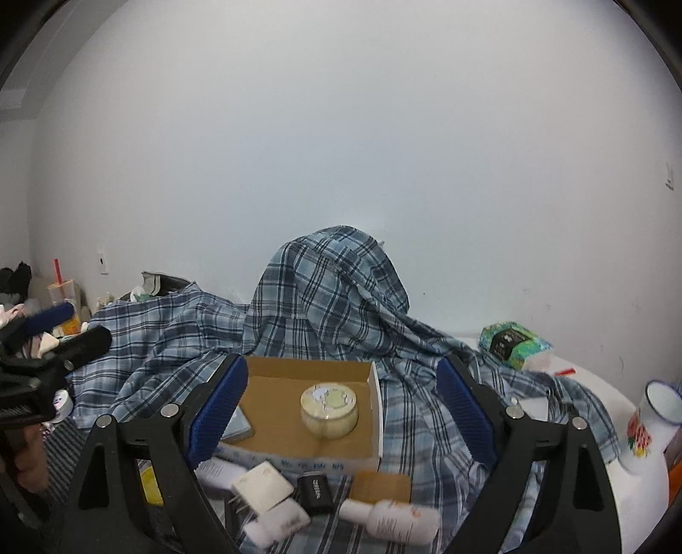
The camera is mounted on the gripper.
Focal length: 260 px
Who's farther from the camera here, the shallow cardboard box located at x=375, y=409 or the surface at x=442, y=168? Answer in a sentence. The surface at x=442, y=168 sits farther back.
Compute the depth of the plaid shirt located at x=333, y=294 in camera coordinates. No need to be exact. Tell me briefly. About 16 inches from the camera.
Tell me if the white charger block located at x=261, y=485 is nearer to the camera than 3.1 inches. no
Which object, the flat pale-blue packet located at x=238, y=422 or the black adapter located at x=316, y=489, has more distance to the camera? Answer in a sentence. The flat pale-blue packet is more distant.
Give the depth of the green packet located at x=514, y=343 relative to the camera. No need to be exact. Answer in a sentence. I'd say 15 inches.
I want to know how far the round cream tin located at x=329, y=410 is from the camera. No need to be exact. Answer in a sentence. The round cream tin located at x=329, y=410 sits about 11 inches away.
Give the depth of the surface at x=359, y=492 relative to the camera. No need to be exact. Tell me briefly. Looks like 8 inches.
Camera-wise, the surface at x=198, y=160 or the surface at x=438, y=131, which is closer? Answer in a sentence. The nearer one is the surface at x=438, y=131.
